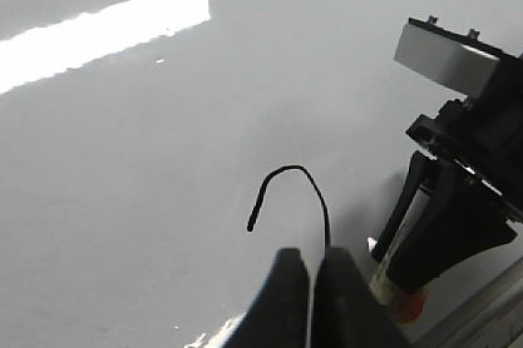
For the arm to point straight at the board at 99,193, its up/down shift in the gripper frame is 9.3cm down.
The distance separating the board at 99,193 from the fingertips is 26.6cm.
